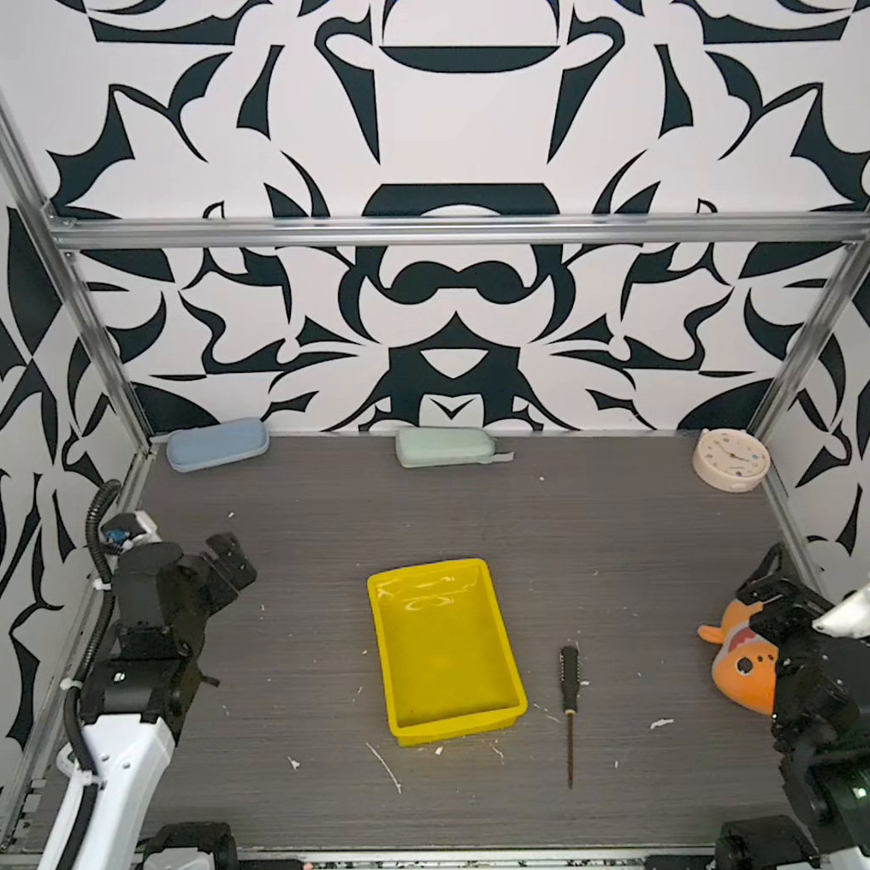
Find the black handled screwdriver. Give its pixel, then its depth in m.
(568, 663), 0.923 m
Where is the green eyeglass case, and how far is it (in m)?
(415, 448), 1.171 m
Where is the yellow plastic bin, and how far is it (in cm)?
(447, 667), 93.0 cm
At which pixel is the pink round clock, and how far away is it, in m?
(730, 459), 1.165 m
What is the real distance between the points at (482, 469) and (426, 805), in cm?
58.1
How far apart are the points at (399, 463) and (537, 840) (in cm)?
64.6
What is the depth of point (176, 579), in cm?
59.3
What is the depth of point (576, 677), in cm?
90.5
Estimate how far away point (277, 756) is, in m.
0.860
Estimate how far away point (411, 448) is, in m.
1.176
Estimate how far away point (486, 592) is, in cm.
93.9
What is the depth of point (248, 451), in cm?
118.4
